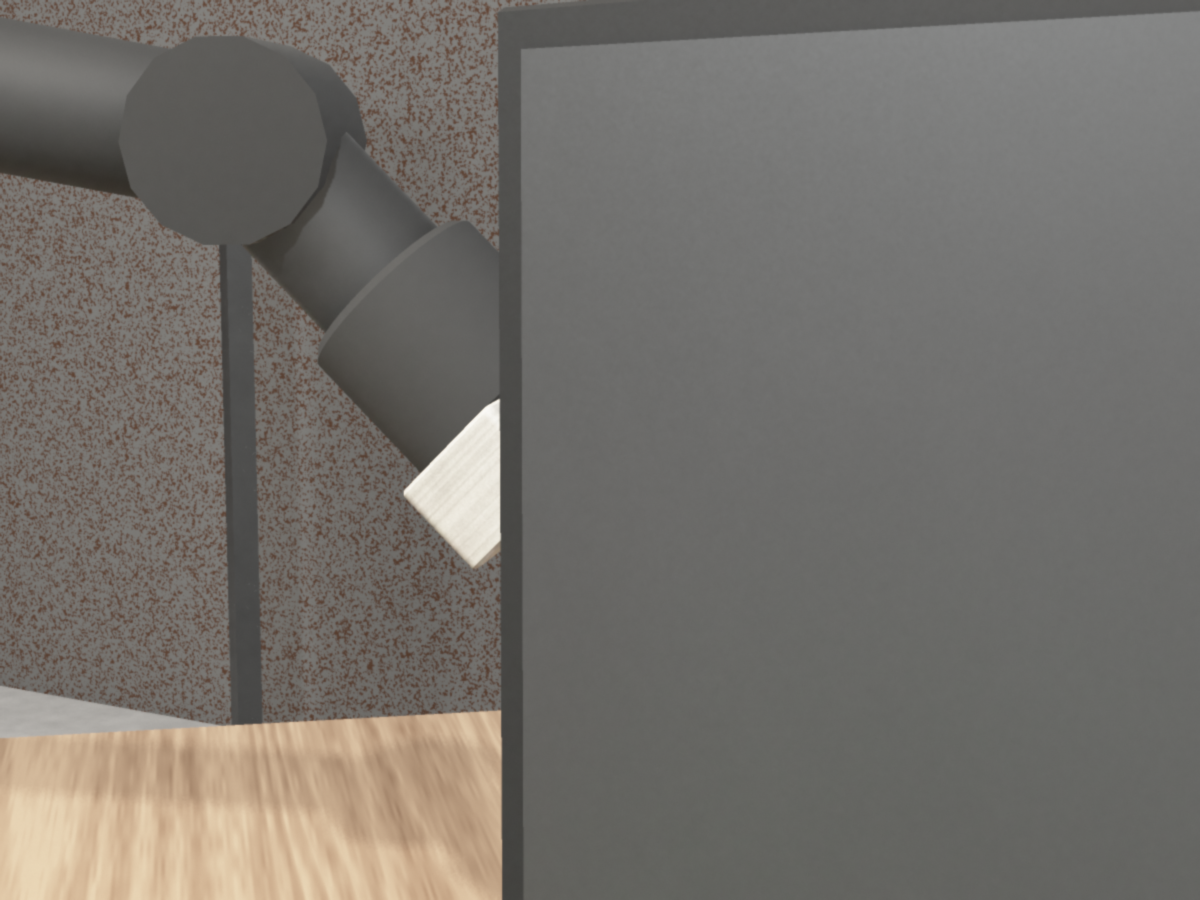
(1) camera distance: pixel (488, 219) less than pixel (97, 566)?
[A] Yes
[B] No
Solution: A
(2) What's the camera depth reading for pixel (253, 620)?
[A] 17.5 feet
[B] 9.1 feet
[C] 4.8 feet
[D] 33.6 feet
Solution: B
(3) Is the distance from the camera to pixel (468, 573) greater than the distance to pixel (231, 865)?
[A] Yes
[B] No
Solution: A
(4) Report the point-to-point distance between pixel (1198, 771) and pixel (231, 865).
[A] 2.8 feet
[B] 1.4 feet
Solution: A
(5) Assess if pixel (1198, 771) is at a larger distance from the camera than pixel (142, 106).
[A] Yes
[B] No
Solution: B
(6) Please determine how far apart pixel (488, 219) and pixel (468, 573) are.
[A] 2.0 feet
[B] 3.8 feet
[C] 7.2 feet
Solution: A
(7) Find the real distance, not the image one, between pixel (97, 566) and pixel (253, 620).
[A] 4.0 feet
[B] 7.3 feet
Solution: A
